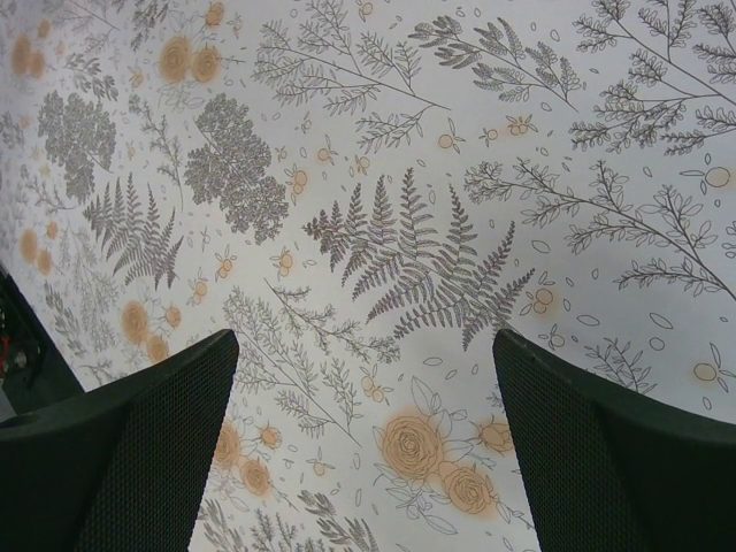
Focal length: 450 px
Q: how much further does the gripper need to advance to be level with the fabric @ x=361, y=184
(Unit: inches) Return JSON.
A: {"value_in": 6.2}
